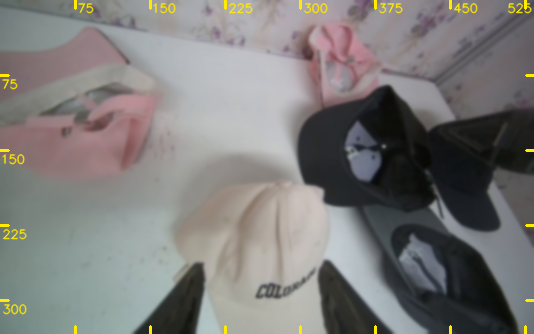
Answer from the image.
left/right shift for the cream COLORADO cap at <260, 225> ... left 0.4 centimeters
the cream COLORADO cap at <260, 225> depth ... 20.2 centimeters
